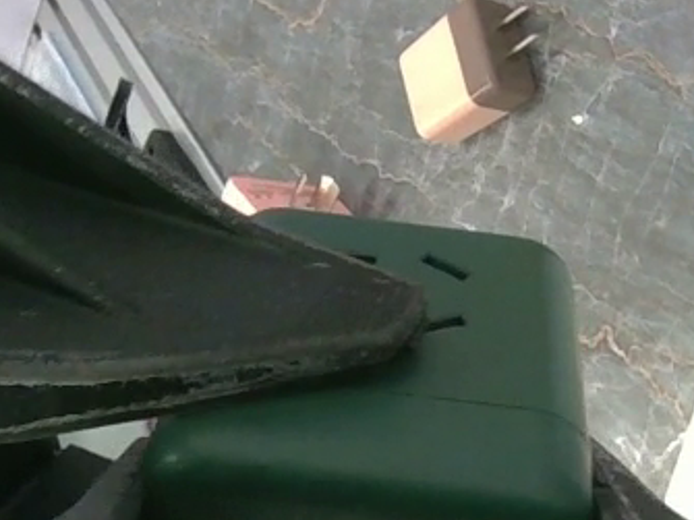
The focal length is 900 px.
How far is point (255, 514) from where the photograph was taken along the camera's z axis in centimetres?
10.5

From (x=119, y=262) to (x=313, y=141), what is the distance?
0.342 meters

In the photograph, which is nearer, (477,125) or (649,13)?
(649,13)

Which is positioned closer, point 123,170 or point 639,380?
point 123,170

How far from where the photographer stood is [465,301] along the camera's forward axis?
0.127 m

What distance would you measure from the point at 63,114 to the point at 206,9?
0.421 m

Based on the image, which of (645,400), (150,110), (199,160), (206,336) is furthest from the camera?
(150,110)

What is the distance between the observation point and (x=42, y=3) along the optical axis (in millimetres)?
705

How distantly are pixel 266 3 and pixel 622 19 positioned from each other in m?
0.222

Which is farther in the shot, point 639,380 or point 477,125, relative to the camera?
point 477,125

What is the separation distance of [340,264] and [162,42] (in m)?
0.483

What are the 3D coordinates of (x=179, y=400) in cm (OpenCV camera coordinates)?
(-2.0, 1.7, 10.6)

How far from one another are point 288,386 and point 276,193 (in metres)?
0.348

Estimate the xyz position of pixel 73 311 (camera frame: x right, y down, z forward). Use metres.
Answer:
(-0.033, 0.007, 0.110)

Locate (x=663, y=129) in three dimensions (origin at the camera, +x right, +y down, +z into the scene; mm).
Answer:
(110, -45, 310)

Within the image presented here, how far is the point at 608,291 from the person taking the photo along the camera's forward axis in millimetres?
324

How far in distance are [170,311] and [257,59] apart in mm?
401

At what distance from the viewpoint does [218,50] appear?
20.59 inches

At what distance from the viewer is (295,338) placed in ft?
0.356

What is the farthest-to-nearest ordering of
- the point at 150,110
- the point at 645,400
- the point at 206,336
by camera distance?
the point at 150,110 > the point at 645,400 > the point at 206,336

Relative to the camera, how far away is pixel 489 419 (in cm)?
10.9

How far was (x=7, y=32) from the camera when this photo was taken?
711 mm

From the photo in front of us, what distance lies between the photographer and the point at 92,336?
106mm
